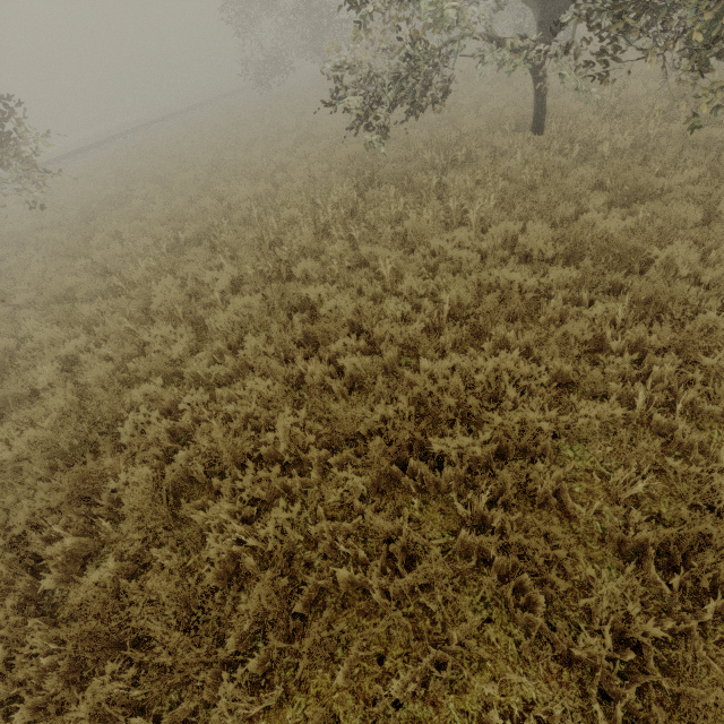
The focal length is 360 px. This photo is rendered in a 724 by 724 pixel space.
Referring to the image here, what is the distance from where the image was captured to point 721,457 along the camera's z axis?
2.97 meters

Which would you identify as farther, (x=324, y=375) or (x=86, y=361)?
(x=86, y=361)

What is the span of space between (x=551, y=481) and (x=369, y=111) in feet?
26.9

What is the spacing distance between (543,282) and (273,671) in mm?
5549

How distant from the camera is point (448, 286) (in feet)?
16.9

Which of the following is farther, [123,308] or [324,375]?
[123,308]

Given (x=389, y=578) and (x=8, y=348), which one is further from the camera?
(x=8, y=348)

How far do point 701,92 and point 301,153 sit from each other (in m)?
11.7

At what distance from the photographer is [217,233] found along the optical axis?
9.28m

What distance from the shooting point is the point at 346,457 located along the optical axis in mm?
4141

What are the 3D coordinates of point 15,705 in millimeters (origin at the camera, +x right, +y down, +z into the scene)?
(-2757, 2730, 2879)

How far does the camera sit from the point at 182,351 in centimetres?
594

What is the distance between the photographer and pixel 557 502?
135 inches

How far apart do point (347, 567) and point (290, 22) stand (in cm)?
3032

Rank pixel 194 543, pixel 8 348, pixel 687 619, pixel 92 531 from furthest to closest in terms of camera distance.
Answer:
pixel 8 348 > pixel 92 531 > pixel 194 543 > pixel 687 619

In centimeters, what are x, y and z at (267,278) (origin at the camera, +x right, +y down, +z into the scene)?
(-194, -171, 743)

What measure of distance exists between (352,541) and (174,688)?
182 cm

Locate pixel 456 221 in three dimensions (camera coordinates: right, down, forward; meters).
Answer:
(2.00, -2.98, 7.65)

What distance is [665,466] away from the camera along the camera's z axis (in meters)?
3.47

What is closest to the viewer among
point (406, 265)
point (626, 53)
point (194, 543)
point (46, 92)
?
point (194, 543)

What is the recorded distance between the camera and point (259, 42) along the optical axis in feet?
83.9

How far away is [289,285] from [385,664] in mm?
5371
